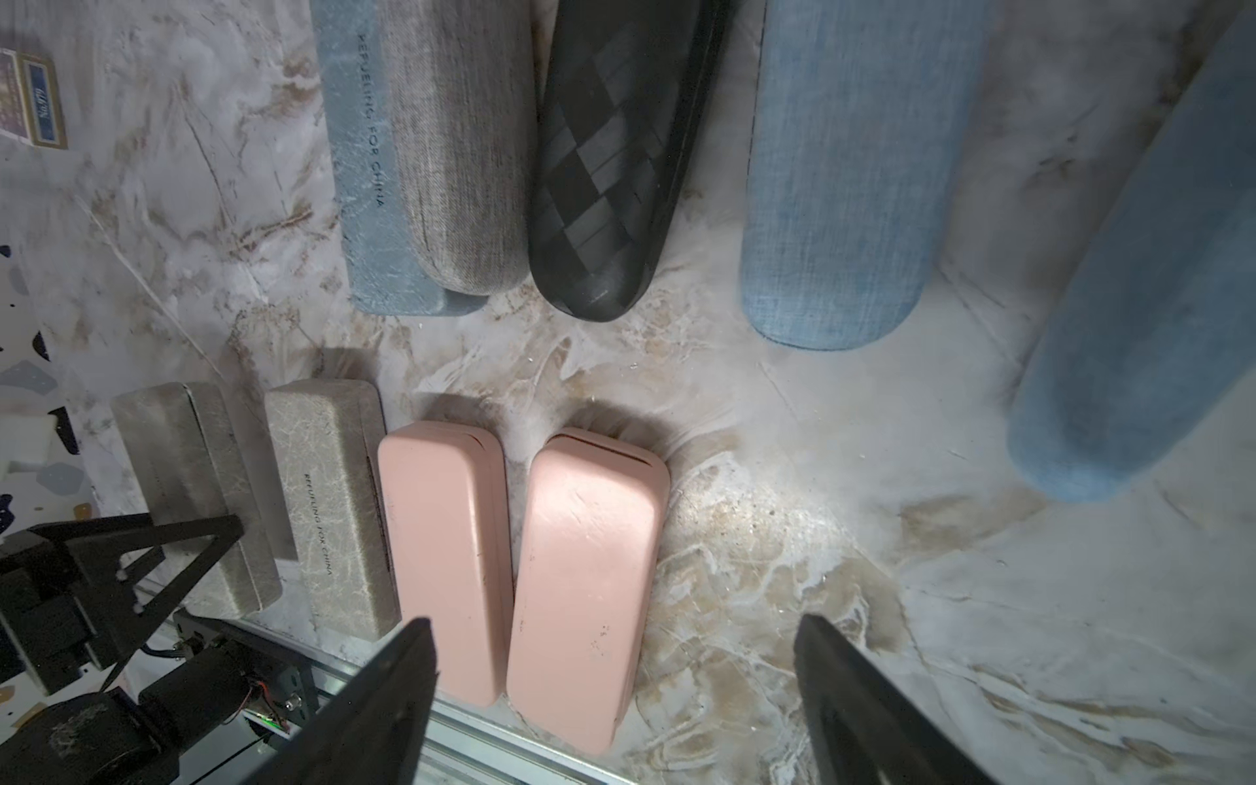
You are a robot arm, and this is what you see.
<question>Tell me how far it is between the pink case at 599,483 and the grey fabric case at 172,418. Tell me briefly.</question>
<answer>The pink case at 599,483 and the grey fabric case at 172,418 are 29.1 cm apart.</answer>
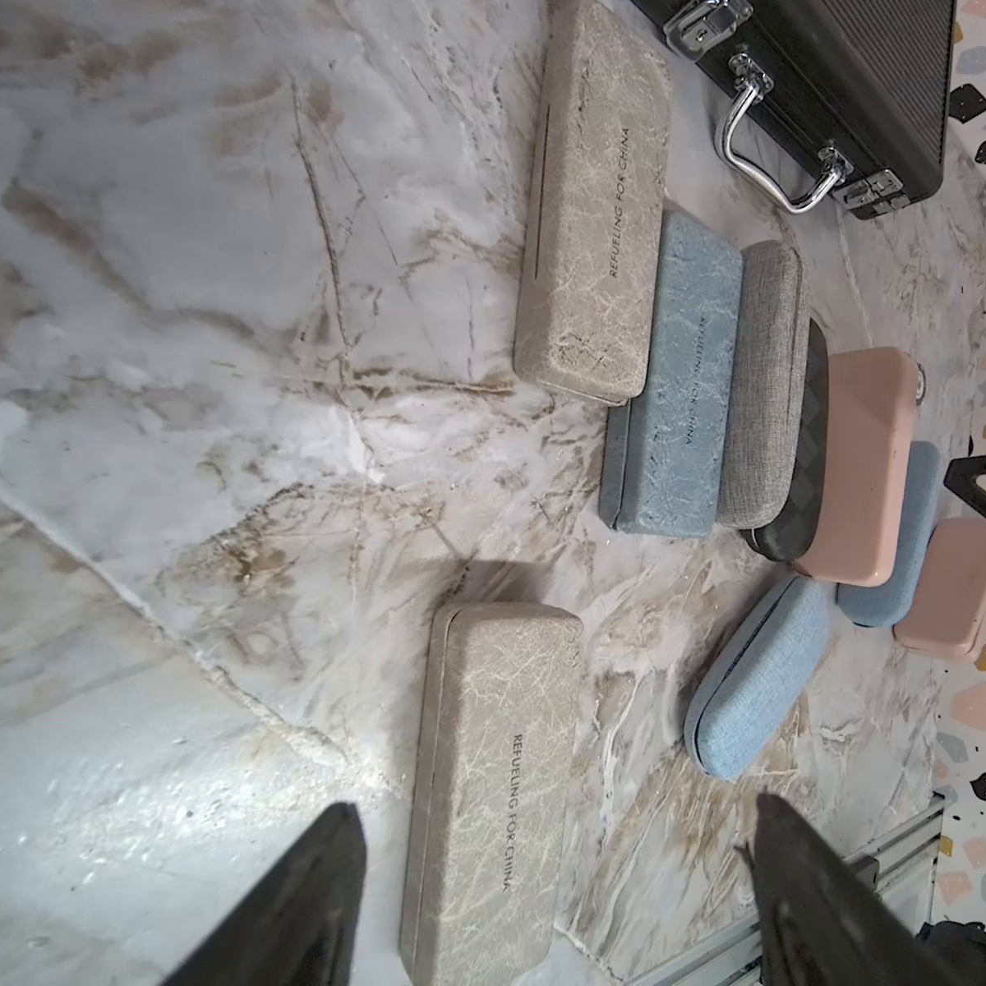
<question>Tell me how far it is between the light blue case at 768,659 and the pink case at 873,378. Tell me briefly.</question>
<answer>The light blue case at 768,659 and the pink case at 873,378 are 20.5 cm apart.</answer>
